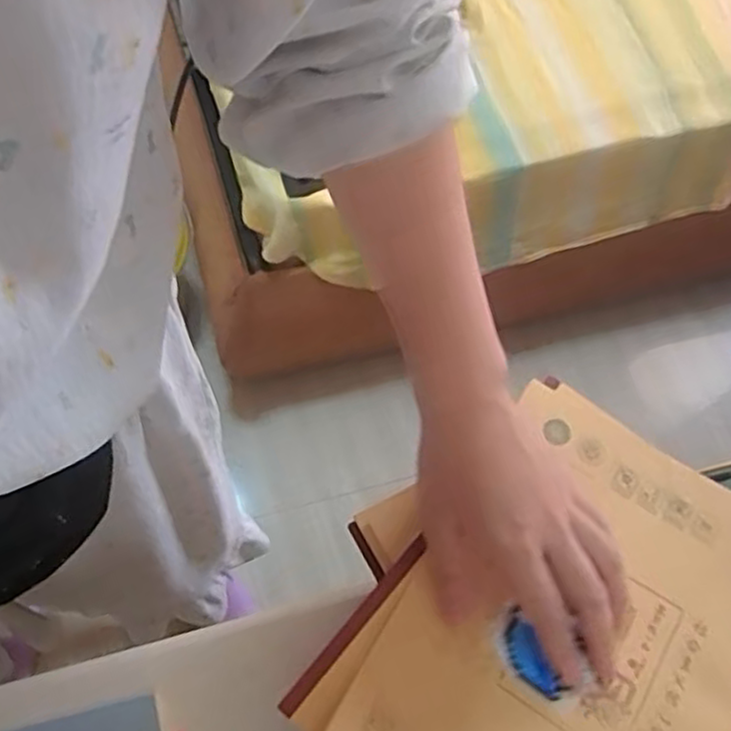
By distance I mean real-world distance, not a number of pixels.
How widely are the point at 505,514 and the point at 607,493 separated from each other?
0.345ft

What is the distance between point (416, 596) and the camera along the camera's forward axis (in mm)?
390

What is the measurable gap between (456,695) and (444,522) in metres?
0.091

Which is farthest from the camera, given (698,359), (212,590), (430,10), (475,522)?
(698,359)

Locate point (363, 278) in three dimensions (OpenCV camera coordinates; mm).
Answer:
(-9, -135, 1144)

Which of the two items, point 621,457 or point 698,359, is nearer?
point 621,457

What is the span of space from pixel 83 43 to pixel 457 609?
31.8 cm

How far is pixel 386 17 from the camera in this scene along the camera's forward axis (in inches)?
12.47

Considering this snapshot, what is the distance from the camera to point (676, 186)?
4.293ft

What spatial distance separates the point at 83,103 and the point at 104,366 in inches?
6.03

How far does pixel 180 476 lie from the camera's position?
20.54 inches

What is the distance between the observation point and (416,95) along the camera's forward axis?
351 millimetres

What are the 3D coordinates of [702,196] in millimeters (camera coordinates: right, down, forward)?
(559, -281, 1314)

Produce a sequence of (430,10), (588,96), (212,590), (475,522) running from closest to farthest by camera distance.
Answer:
(430,10), (475,522), (212,590), (588,96)

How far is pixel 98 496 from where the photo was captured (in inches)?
14.32

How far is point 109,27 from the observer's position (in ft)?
0.651

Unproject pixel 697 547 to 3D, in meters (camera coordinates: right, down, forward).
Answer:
(0.187, 0.106, 0.434)

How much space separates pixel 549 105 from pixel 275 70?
88.5 centimetres

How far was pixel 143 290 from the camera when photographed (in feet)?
1.147

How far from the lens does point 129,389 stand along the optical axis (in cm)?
33.7

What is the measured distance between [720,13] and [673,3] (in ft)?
0.274

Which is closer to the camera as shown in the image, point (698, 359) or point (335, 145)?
point (335, 145)

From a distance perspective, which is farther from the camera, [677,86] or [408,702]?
[677,86]
